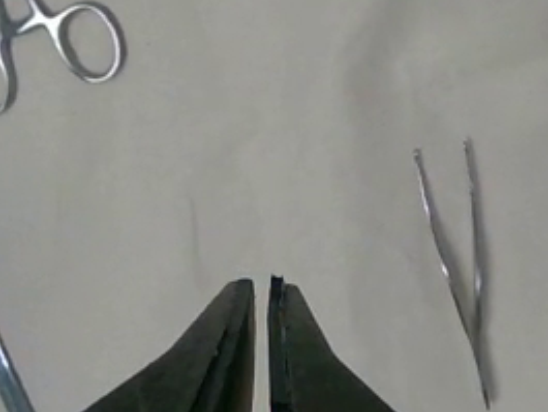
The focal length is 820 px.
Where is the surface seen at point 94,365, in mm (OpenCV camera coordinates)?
(-75, 66, 341)

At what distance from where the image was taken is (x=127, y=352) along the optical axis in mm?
335

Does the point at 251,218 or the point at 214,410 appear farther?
the point at 251,218

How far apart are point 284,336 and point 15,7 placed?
0.225 meters

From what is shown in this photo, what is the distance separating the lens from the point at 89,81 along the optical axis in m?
0.299

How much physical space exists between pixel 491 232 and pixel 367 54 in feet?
0.248

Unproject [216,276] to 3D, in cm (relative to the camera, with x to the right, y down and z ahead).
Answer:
(-2.2, 2.7, 31.4)

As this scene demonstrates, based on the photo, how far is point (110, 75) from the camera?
29.6cm

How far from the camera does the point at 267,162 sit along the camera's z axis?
29.5 centimetres

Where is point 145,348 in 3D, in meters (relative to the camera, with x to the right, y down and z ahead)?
(-0.052, 0.058, 0.332)

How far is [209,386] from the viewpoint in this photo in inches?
3.81

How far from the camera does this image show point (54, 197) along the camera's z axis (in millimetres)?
319

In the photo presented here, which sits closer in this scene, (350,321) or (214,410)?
(214,410)

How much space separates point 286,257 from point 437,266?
56mm

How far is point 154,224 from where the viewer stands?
31.3 cm

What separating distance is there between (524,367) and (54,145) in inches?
7.64

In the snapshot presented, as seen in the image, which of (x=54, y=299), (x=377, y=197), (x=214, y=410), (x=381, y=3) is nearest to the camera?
(x=214, y=410)

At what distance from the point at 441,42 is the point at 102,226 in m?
0.146

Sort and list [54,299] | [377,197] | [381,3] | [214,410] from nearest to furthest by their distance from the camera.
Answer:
[214,410]
[381,3]
[377,197]
[54,299]

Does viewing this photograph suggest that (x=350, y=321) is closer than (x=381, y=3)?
No

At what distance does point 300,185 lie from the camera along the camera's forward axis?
0.294 meters

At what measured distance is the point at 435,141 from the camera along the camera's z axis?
0.278 meters

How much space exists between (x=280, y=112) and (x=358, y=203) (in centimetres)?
4.3
